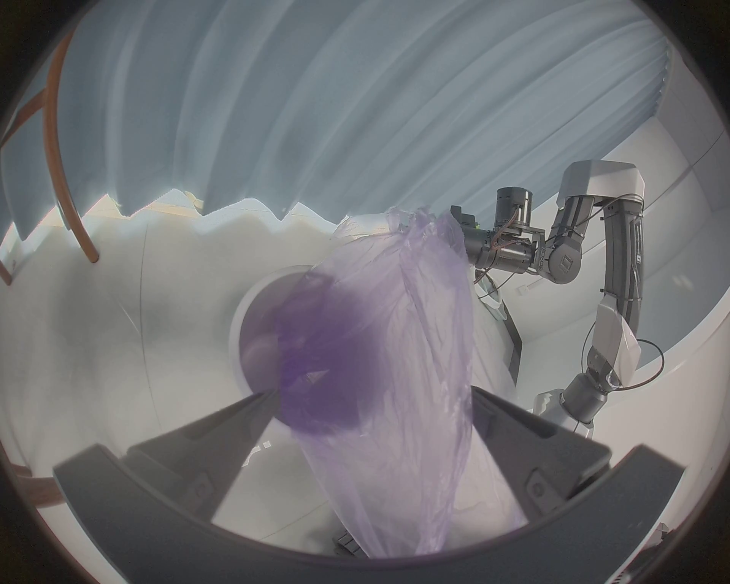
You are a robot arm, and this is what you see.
**Question:** Estimate the camera's range to point (231,243). Measure in centimetres. Round it.
**Answer:** 46 centimetres

**Question:** So how far away from us is point (259,164) in this picture, in centimetres? Round it.
**Answer:** 43 centimetres

**Question:** Check: point (394,127) nearer than 100 centimetres to camera? True or false?
**Answer:** true

**Question:** If you measured straight from point (289,463) to point (213,299) with a ruler, what would you get, in centimetres? Round it.
**Answer:** 39 centimetres

**Question:** If you measured from the camera, would point (289,463) or point (213,299) be closer?
**Answer:** point (289,463)

**Question:** Need depth of point (420,156) from the camera. Measure in centimetres. Round it.
**Answer:** 57 centimetres

**Question:** What's the depth to point (444,185), in centimetres? Round it.
**Answer:** 75 centimetres

